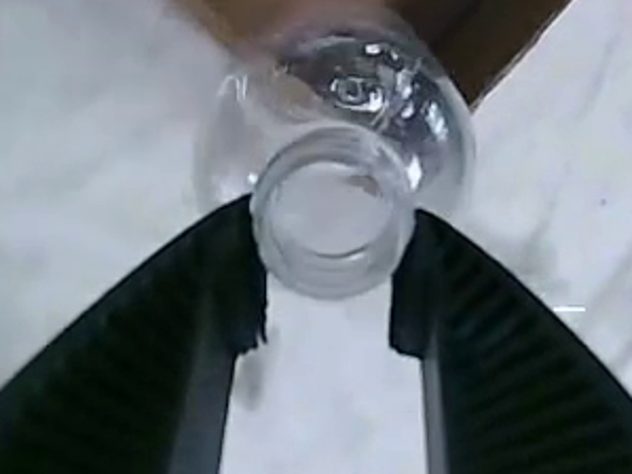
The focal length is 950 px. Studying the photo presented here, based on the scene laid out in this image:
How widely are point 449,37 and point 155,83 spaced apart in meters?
0.091

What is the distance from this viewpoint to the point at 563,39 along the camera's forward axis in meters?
0.303

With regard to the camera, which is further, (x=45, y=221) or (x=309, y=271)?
(x=45, y=221)

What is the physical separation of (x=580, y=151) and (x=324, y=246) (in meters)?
0.197

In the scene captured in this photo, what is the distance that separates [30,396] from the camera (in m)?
0.102

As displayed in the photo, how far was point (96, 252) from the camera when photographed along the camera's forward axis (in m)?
0.286

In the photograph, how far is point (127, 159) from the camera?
0.284 metres

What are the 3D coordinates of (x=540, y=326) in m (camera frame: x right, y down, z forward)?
(0.027, 0.011, 0.114)

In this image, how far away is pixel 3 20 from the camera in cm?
27.2

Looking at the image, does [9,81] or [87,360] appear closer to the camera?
[87,360]

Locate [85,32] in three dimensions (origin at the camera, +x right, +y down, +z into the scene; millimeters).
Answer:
(-67, -59, 277)

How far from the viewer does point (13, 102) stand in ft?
0.905

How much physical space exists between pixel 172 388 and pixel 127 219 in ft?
0.613

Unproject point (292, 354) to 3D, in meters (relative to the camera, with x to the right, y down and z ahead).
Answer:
(-0.007, 0.036, 0.300)

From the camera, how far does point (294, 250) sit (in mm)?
133

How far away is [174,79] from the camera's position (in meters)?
0.283

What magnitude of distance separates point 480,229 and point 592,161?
4.4 cm

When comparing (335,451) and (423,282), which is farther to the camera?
(335,451)

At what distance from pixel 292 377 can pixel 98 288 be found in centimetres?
6.5

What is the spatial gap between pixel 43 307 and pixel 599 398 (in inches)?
8.41

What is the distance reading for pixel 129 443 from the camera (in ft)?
0.317
